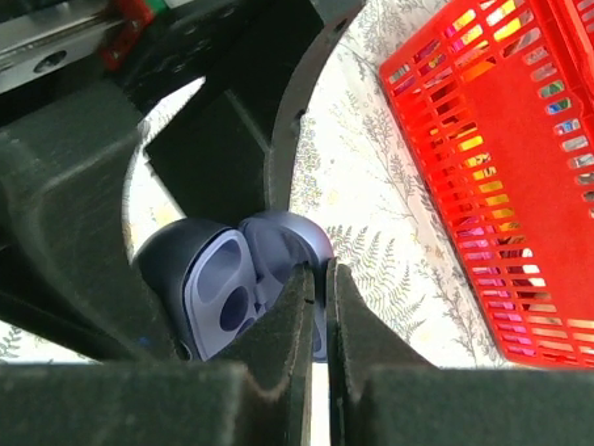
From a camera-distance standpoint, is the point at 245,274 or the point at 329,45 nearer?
the point at 329,45

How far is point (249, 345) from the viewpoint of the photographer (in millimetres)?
88

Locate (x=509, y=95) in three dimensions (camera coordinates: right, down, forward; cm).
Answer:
(18.8, -11.3, 44.1)

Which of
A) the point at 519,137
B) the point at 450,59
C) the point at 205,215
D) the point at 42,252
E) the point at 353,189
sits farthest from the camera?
the point at 353,189

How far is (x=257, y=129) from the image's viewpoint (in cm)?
14.3

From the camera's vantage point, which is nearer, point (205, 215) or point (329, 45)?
point (329, 45)

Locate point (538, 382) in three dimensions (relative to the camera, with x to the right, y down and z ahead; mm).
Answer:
(16, 11, 33)

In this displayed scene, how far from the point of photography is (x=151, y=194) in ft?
1.43

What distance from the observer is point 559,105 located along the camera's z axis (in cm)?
42.3

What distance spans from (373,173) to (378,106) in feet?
0.27

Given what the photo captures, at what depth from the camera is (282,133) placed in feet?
0.48

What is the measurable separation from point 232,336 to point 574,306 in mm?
435

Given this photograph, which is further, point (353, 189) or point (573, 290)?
point (353, 189)

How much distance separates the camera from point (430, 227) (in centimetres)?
58.6

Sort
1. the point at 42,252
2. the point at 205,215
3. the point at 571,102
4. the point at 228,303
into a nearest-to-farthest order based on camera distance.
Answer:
1. the point at 42,252
2. the point at 228,303
3. the point at 205,215
4. the point at 571,102

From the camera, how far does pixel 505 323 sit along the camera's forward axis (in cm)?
57.0

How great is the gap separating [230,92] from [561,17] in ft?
1.09

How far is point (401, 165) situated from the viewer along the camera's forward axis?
1.903 feet

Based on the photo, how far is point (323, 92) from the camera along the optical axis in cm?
54.2

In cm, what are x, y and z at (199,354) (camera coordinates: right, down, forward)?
(-2.6, 3.6, 14.4)

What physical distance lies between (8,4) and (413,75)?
1.620 ft

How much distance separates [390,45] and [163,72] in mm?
540

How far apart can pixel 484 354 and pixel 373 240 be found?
0.661ft
